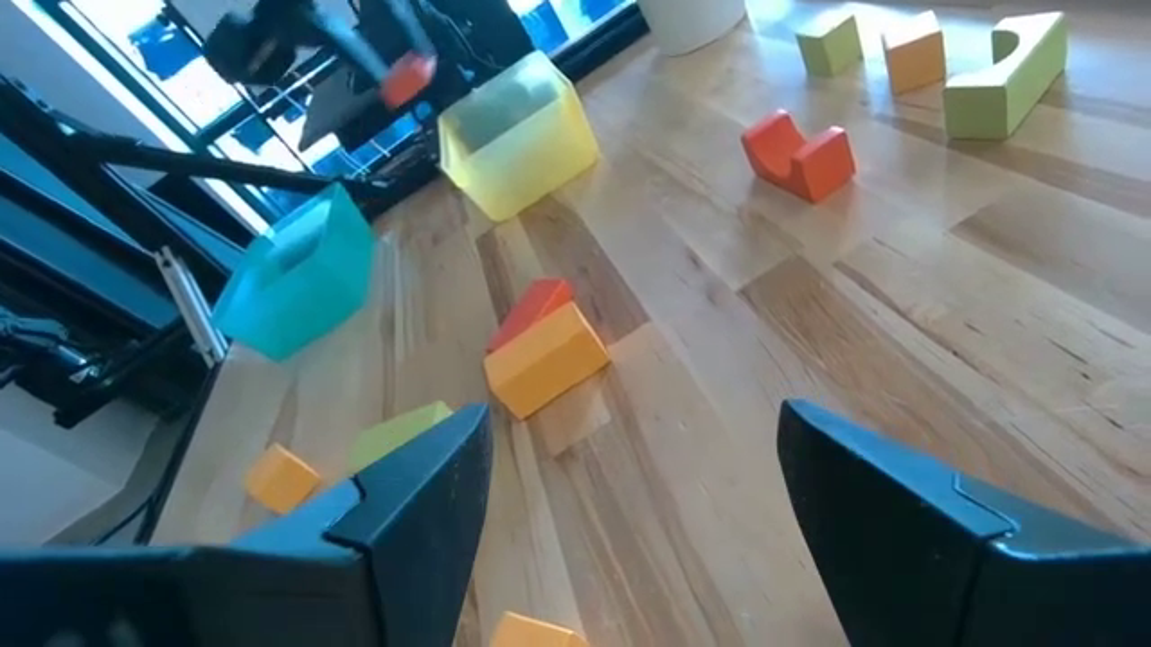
Q1. open gripper how much for the orange block @ (558, 353)?
A1. 3.9cm

Q2. Please tell me the depth of the light green block @ (993, 96) as seen from the camera.
A2. 27.5cm

Q3. Sanity check: how long is the orange block @ (558, 353) really?
A3. 6.1cm

Q4. Do you think the orange cube @ (281, 482) or the orange block @ (558, 353) is closer to the camera?
A4. The orange block

